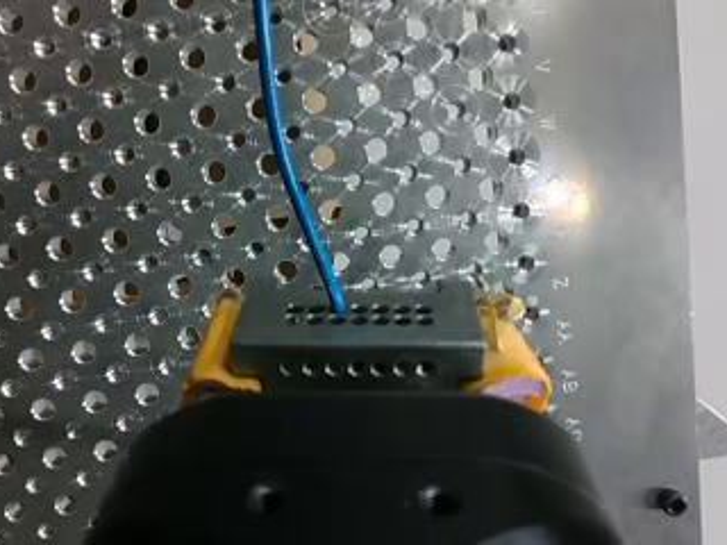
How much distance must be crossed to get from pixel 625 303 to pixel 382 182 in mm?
110

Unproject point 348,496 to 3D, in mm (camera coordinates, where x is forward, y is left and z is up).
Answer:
(73, 2, -24)

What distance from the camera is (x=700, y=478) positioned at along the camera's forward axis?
30.0 cm

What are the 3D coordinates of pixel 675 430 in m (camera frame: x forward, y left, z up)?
(0.286, -0.131, -0.066)

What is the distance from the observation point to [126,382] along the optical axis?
0.883 feet

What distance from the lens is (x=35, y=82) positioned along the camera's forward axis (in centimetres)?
24.7

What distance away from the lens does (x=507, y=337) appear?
121 millimetres

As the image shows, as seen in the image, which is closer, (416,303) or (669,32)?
(416,303)

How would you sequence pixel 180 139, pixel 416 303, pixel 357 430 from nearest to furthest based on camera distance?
1. pixel 357 430
2. pixel 416 303
3. pixel 180 139

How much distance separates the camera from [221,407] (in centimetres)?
8.5

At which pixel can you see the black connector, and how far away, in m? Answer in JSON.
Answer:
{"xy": [355, 355], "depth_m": 0.112}

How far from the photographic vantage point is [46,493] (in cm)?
27.4

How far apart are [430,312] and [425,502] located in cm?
5.1

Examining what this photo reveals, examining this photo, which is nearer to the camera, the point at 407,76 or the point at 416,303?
the point at 416,303

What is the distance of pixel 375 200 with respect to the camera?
260 mm

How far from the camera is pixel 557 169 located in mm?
265

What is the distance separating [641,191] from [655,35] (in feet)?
0.191
